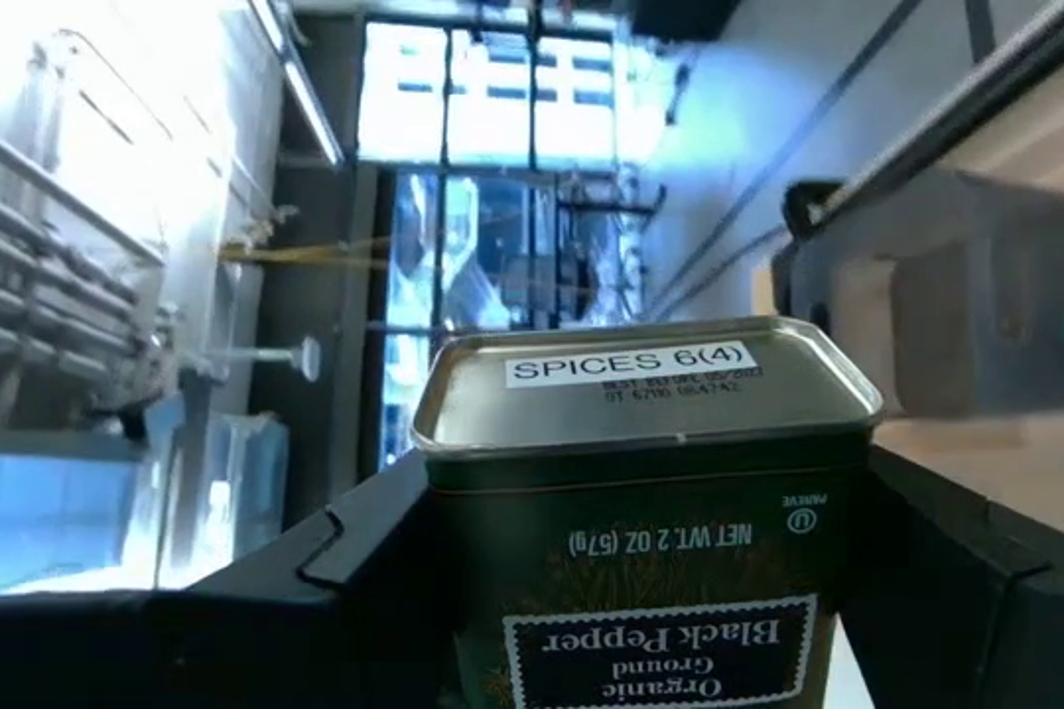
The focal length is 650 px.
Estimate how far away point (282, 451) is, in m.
4.42
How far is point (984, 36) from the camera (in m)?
1.55
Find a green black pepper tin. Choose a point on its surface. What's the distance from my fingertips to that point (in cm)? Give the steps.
Where the fingertips would meet: at (651, 459), depth: about 10.9 cm
Green black pepper tin: at (647, 451), depth: about 7.5 cm
Ahead = object depth - fingertip depth = 7.5 - 10.9 = -3.4 cm
Right of the fingertips: about -0.4 cm
Down from the fingertips: about -0.7 cm
Total distance = sqrt(ahead^2 + right^2 + down^2) = sqrt((-3.4)^2 + (-0.4)^2 + (-0.7)^2) = 3.5 cm
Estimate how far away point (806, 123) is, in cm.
246.2
